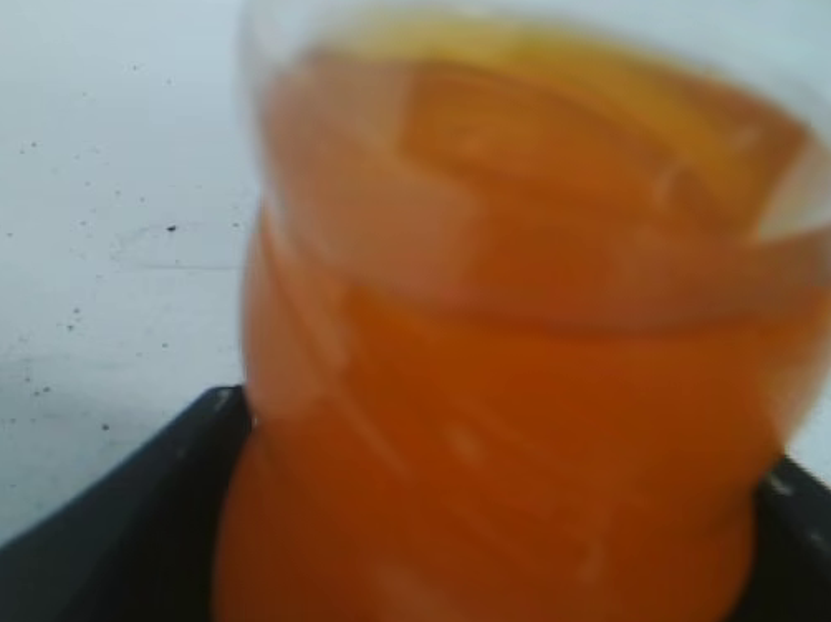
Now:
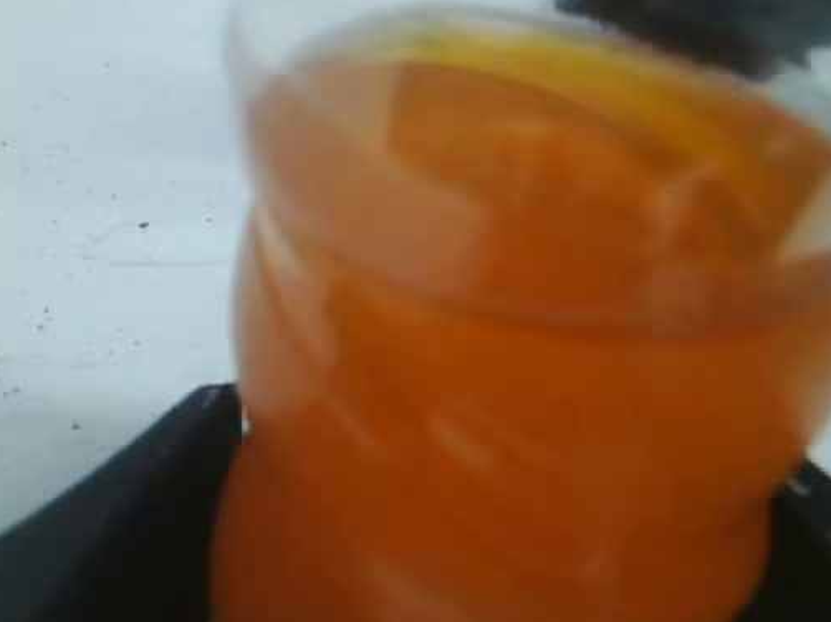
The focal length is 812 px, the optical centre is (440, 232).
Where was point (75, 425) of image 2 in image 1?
[104, 426]
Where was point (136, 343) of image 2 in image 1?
[164, 345]
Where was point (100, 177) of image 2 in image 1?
[128, 180]
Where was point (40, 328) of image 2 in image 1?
[70, 328]
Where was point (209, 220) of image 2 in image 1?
[235, 225]
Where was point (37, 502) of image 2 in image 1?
[67, 501]
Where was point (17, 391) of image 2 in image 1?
[47, 390]
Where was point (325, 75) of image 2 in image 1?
[349, 82]
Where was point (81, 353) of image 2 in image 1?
[111, 354]
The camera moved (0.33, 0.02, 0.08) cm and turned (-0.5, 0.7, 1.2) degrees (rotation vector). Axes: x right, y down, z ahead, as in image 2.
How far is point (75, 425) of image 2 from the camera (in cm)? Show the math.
Match in image 1: (104, 426)
Lens distortion: small
Without the rotation = (104, 426) rotated by (0.5, -0.7, -1.2) degrees = (97, 427)
Disparity in x = 97 − 75 = 22 px
Pixels from centre = 97 − 440 = -343 px
Depth = (focal length × move right − pixels from centre × move ahead) ÷ disparity = (812 × 0.33 − (-343) × 0.08) ÷ 22 = (267.96 − (-27.44)) ÷ 22 = 295.4 ÷ 22 = 13.4 cm
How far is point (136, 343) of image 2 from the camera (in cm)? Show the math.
Match in image 1: (164, 345)
Lens distortion: small
Without the rotation = (164, 345) rotated by (0.5, -0.7, -1.2) degrees = (156, 344)
Disparity in x = 156 − 136 = 20 px
Pixels from centre = 156 − 440 = -284 px
Depth = (focal length × move right − pixels from centre × move ahead) ÷ disparity = (812 × 0.33 − (-284) × 0.08) ÷ 20 = (267.96 − (-22.72)) ÷ 20 = 290.68 ÷ 20 = 14.5 cm
